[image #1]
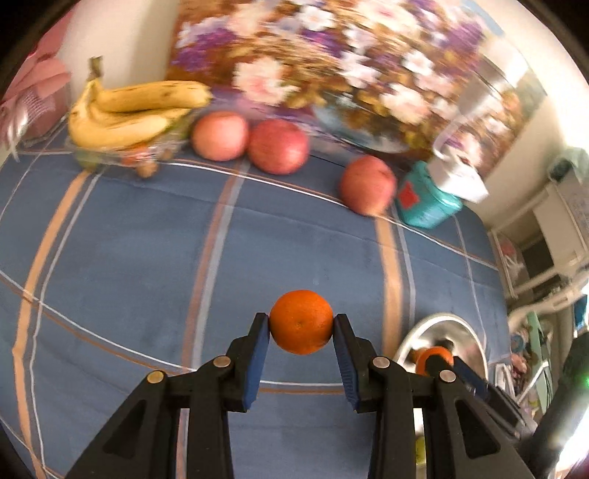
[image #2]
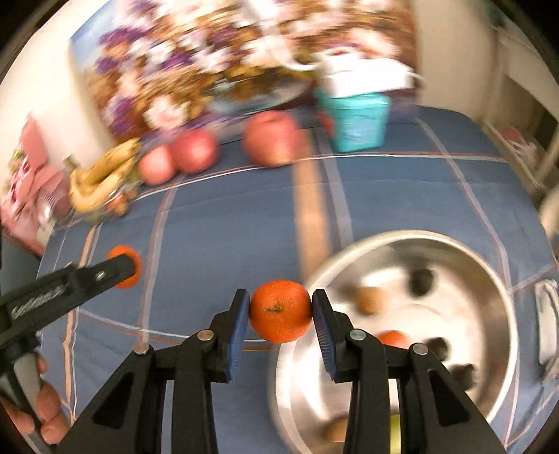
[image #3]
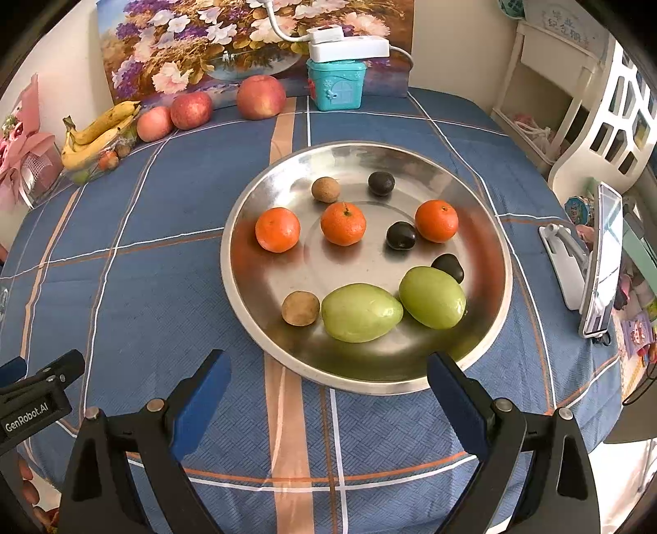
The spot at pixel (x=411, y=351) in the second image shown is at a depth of 6.2cm.
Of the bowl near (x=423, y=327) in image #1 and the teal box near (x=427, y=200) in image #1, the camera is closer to the bowl.
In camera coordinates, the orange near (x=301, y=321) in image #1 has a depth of 11.1cm.
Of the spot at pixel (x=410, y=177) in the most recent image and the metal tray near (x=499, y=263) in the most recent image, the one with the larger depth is the spot at pixel (x=410, y=177) in the most recent image.
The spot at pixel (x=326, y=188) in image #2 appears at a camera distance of 24.0cm.
